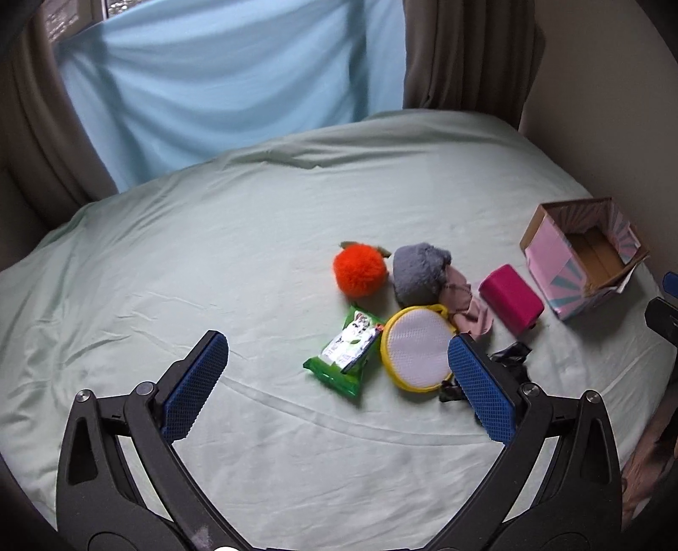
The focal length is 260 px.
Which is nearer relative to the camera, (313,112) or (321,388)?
(321,388)

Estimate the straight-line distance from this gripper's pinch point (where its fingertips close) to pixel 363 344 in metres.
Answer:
0.177

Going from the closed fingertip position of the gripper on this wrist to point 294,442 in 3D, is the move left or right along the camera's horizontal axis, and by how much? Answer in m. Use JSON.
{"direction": "left", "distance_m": 0.052}

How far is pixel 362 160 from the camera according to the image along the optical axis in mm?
628

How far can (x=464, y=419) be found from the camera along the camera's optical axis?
0.264 metres

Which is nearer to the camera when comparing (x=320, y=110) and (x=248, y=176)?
(x=248, y=176)

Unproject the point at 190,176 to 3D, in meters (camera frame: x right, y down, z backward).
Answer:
(-0.448, -0.276, -0.674)

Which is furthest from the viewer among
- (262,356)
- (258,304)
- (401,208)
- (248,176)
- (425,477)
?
(248,176)

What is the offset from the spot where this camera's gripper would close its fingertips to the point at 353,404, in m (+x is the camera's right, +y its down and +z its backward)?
(0.022, 0.140, -0.164)

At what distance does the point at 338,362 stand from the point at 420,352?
10.5 cm

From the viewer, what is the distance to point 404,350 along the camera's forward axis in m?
0.296

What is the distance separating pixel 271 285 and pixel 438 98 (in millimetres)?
783

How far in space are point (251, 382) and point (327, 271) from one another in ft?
0.715

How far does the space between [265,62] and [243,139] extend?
0.959 feet

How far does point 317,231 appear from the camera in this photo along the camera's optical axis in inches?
19.76

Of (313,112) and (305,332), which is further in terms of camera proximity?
(313,112)

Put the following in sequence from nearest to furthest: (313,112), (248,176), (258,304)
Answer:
1. (258,304)
2. (248,176)
3. (313,112)

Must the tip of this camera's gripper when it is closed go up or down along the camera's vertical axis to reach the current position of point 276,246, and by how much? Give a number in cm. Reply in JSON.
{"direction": "up", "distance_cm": 7.3}

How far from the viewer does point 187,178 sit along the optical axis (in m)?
0.670

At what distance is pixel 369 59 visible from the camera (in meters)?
0.695

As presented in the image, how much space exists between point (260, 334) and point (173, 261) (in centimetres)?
28.3

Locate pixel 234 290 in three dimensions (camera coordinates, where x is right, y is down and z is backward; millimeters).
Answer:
(-176, 42, -421)

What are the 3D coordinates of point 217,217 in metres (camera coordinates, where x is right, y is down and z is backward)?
(-0.281, -0.116, -0.559)

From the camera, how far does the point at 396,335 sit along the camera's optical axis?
0.299 m

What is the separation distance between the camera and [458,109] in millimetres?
729

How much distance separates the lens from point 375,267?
1.156 feet

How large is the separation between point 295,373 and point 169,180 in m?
0.725
